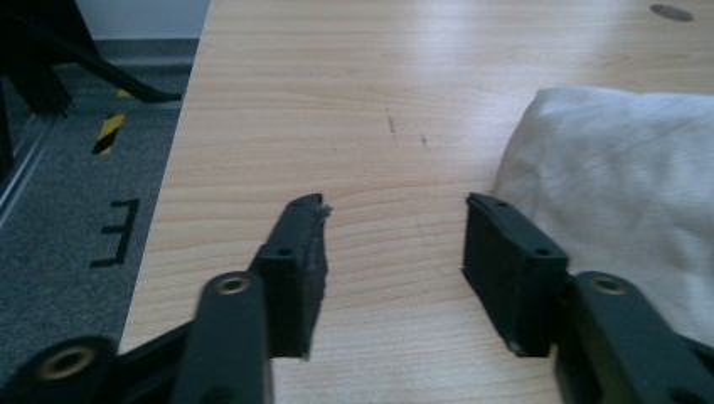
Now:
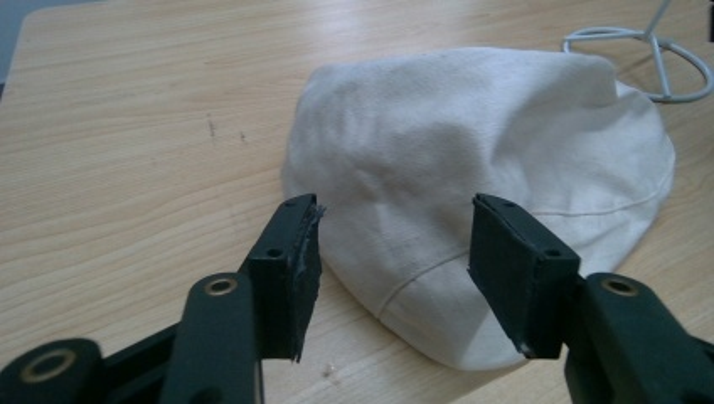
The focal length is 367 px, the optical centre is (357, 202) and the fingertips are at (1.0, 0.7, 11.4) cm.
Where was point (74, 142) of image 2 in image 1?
[258, 110]
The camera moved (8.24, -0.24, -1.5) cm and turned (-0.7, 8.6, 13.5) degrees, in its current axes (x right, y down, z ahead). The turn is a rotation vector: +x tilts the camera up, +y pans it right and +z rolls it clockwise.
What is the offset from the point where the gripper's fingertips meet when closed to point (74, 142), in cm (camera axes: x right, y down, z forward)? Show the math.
Match in image 1: (258, 110)
Lens distortion: small
Without the rotation = (258, 110) rotated by (0.7, -8.6, -13.5) degrees = (175, 134)
Parallax in x = 175 − 74 = 101 px
Pixels from centre = 175 − 357 = -182 px
Depth = (focal length × move right − pixels from centre × move ahead) ÷ parallax = (367 × 8.24 − (-182) × (-1.5)) ÷ 101 = (3024.08 − 273) ÷ 101 = 2751.08 ÷ 101 = 27.2 cm
Right of the camera ≈ -21.2 cm
Down from the camera ≈ -4.5 cm
Offset = (right, down, depth) − fingertips = (-21.2, -4.5, 27.2) − (1.0, 0.7, 11.4) = (-22.2, -5.2, 15.8) cm
Would closing now pinch that exact spot? no
